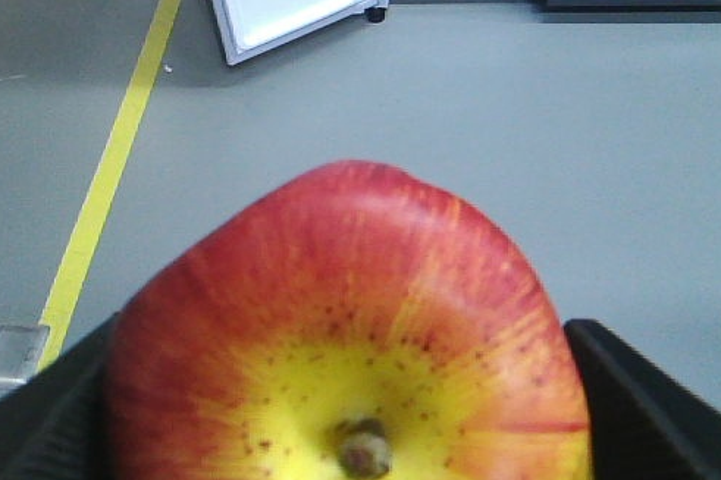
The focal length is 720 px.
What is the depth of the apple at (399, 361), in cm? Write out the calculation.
Physical span ≈ 6.4 cm
Edges: (109, 361), (571, 361)
Span in the image = 571 - 109 = 462 px
Distance from the camera = focal length * physical span / span in the image = 720 * 6.4 / 462 = 10.0 cm
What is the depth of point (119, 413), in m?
0.097
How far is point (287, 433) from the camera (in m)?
0.095
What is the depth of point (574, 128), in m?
1.471
